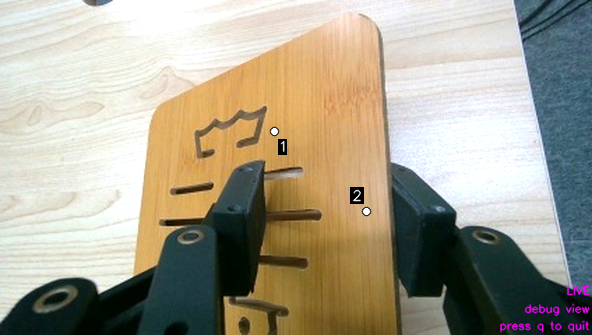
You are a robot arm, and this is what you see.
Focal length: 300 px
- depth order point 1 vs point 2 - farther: point 1
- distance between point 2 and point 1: 0.04 meters
